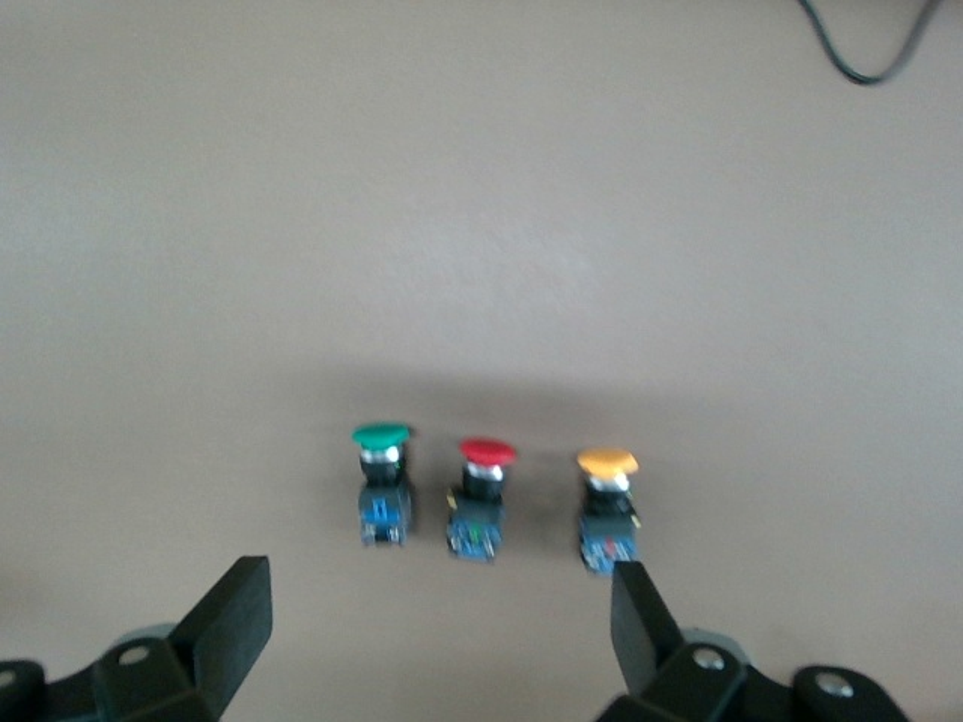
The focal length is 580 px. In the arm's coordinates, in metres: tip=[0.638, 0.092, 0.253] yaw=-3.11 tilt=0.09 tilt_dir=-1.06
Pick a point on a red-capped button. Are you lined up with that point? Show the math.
Red-capped button: pixel (486, 452)
Going straight down, the gripper lands at: (481, 432)
Gap right in the picture ≈ 0.005 m
Gap up in the picture ≈ -0.010 m
Picture right, in the arm's axes = (cos(yaw), sin(yaw)) = (cos(-3.11), sin(-3.11)) = (-1.000, -0.032)
Picture up, in the arm's axes = (-sin(yaw), cos(yaw)) = (0.032, -1.000)
Move = gap right × picture right + gap up × picture up = 0.005 × (-1.000, -0.032) + (-0.010) × (0.032, -1.000) = (-0.005, 0.010) m
New position = tip + move = (0.638, 0.092) + (-0.005, 0.010) = (0.633, 0.102) m
Length of the move = √((-0.005)² + 0.010²) = 0.011 m
Lined up (within 0.02 m)? 0.011 < 0.02, so yes
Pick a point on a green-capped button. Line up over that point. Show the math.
Green-capped button: pixel (376, 436)
Going straight down, the gripper lands at: (481, 432)
Gap right in the picture ≈ -0.068 m
Gap up in the picture ≈ 0.003 m
Picture right, in the arm's axes = (cos(yaw), sin(yaw)) = (cos(-3.11), sin(-3.11)) = (-1.000, -0.032)
Picture up, in the arm's axes = (-sin(yaw), cos(yaw)) = (0.032, -1.000)
Move = gap right × picture right + gap up × picture up = -0.068 × (-1.000, -0.032) + 0.003 × (0.032, -1.000) = (0.068, -0.001) m
New position = tip + move = (0.638, 0.092) + (0.068, -0.001) = (0.706, 0.091) m
Length of the move = √(0.068² + (-0.001)²) = 0.068 m
Already lined up (within 0.02 m)? 0.068 ≥ 0.02, so no
